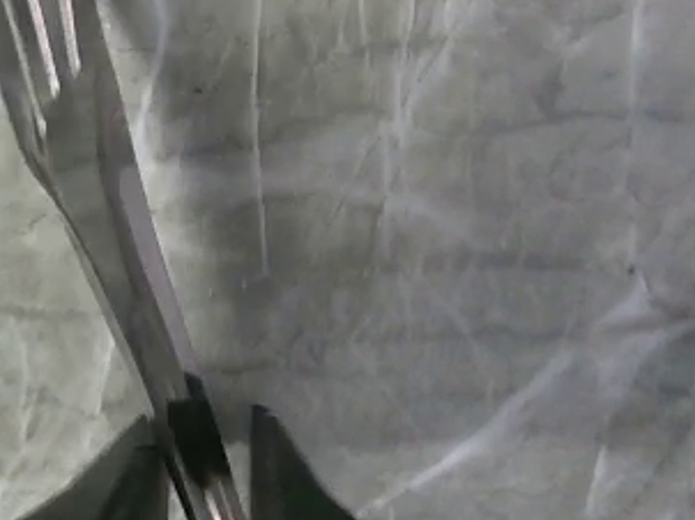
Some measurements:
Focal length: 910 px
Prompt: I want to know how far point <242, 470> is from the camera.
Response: Around 15.4 centimeters.

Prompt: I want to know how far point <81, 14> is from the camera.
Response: Around 11.2 centimeters.

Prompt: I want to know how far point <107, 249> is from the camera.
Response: Around 13.0 centimeters.

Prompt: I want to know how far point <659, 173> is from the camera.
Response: Around 13.1 centimeters.

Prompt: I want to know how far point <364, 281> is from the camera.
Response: Around 13.6 centimeters.

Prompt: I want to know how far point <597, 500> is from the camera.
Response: Around 16.4 centimeters.

